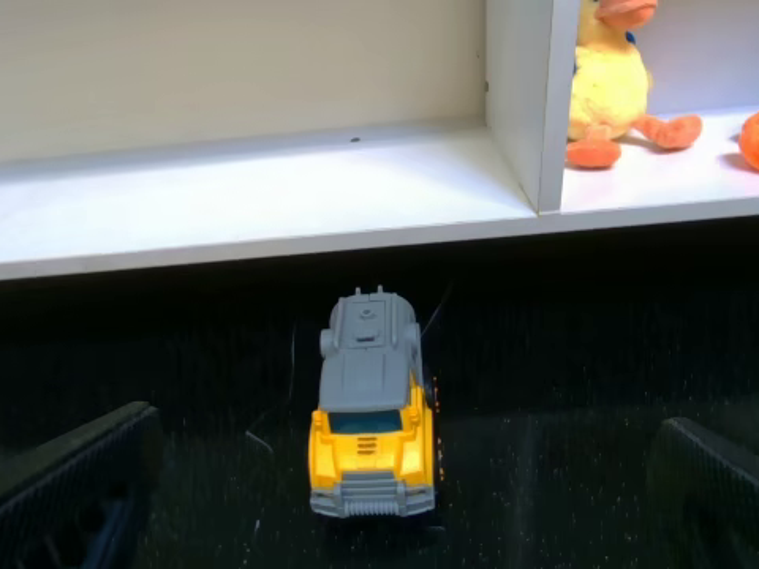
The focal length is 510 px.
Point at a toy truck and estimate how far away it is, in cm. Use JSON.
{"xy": [370, 429], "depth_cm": 22.4}
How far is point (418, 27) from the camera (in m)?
0.408
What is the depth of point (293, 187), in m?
0.357
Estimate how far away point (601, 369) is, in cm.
31.0
